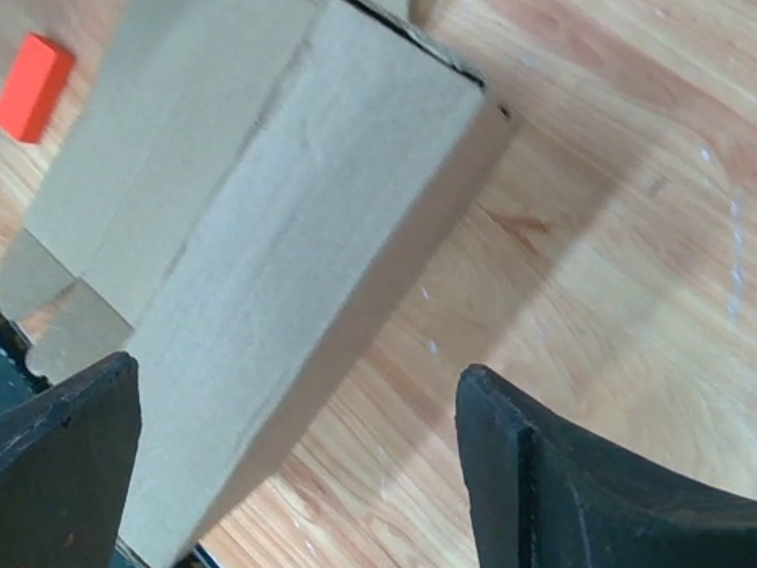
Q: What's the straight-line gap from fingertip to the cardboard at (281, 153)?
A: 2.6 in
